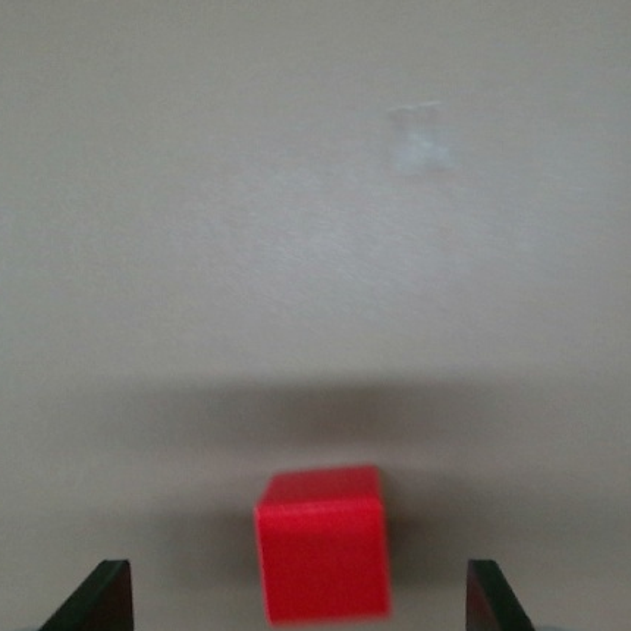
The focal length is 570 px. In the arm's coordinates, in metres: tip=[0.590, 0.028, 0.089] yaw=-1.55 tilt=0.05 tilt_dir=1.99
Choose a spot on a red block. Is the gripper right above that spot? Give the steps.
Red block: pixel (320, 517)
Where the gripper would land: (314, 511)
Gap right in the picture: about 0.003 m
Gap up in the picture: about -0.002 m
Picture right, in the arm's axes = (cos(yaw), sin(yaw)) = (cos(-1.55), sin(-1.55)) = (0.021, -1.000)
Picture up, in the arm's axes = (-sin(yaw), cos(yaw)) = (1.000, 0.021)
Move = gap right * picture right + gap up * picture up = 0.003 * (0.021, -1.000) + (-0.002) * (1.000, 0.021) = (-0.002, -0.003) m
New position = tip + move = (0.590, 0.028) + (-0.002, -0.003) = (0.588, 0.025) m
Distance to move = sqrt((-0.002)^2 + (-0.003)^2) = 0.004 m
Lined up (within 0.02 m)? 0.004 < 0.02, so yes
